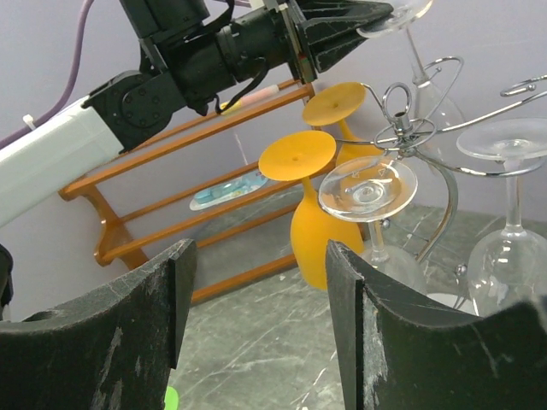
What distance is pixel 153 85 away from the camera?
34.2 cm

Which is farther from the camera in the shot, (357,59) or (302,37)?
(357,59)

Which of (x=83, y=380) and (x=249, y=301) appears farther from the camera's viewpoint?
(x=249, y=301)

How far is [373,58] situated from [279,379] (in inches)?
20.85

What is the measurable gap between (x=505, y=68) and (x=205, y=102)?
0.413 m

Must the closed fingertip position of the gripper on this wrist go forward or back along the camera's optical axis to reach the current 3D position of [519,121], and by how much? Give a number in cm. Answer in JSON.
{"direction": "forward", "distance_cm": 11.6}

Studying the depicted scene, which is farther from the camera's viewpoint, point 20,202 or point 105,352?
point 20,202

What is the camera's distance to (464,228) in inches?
25.67

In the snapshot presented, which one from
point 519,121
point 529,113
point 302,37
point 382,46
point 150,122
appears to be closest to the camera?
point 519,121

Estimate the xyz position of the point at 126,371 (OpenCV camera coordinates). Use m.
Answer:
(-0.032, 0.036, 0.080)

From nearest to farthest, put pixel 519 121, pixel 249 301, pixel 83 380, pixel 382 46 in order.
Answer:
pixel 83 380, pixel 519 121, pixel 382 46, pixel 249 301

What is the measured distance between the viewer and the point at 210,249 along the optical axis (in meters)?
0.856

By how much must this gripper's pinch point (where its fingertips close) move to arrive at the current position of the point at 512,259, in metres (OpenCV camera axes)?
(0.197, 0.026, 0.146)

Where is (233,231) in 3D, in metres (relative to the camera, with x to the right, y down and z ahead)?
(-0.093, 0.063, 0.866)

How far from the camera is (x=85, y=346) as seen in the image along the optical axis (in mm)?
63

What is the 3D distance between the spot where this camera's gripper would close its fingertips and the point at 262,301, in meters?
0.559

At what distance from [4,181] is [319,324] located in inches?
18.38

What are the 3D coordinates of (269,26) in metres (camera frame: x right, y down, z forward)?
(-0.004, -0.162, 0.336)

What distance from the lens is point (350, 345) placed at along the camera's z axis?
0.321 feet

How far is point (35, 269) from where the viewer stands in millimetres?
716

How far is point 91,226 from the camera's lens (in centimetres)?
77.8

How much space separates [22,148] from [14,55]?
0.453m

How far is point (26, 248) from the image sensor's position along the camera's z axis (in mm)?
700

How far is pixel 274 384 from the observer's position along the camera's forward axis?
540mm

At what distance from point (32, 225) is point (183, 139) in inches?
13.38

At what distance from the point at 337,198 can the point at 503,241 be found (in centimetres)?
14.4

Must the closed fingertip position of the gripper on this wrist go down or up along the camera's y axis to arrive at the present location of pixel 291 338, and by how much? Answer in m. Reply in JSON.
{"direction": "down", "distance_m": 0.197}
